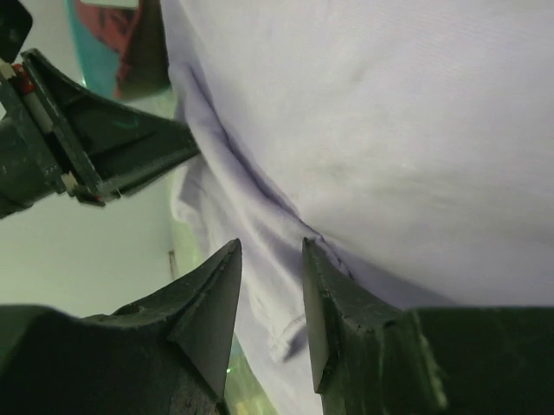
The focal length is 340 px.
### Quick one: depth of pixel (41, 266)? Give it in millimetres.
approx. 614 millimetres

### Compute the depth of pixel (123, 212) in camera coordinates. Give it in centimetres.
approx. 63.1 centimetres

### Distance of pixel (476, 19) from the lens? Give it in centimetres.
approx. 7.2 centimetres

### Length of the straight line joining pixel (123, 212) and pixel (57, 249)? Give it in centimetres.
approx. 13.2 centimetres

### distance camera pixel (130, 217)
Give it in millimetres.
approx. 643 millimetres

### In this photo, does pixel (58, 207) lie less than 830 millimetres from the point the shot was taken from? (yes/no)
yes

